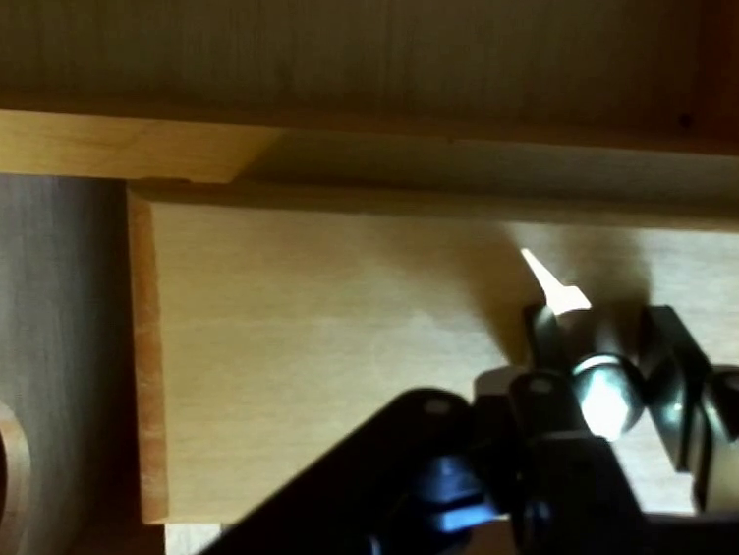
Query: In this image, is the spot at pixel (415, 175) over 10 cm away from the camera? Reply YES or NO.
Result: YES
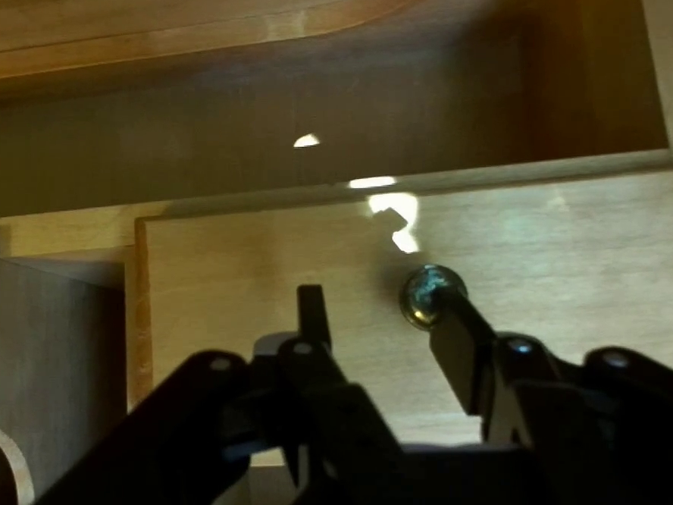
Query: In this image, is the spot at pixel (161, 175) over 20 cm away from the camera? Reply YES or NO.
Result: YES
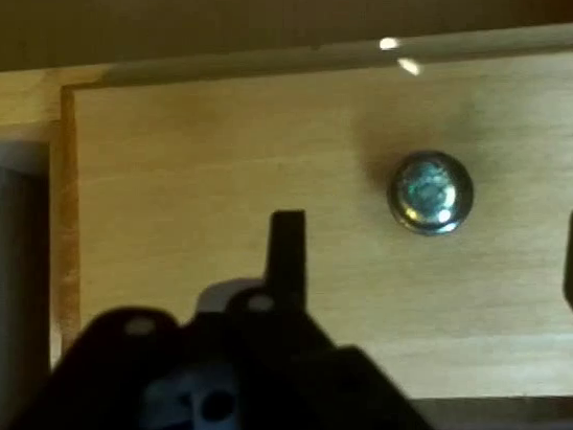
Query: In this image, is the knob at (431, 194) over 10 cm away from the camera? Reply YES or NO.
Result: YES
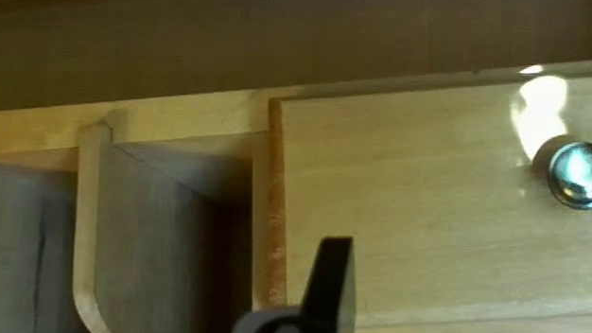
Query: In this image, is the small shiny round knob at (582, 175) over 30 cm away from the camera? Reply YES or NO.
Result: NO
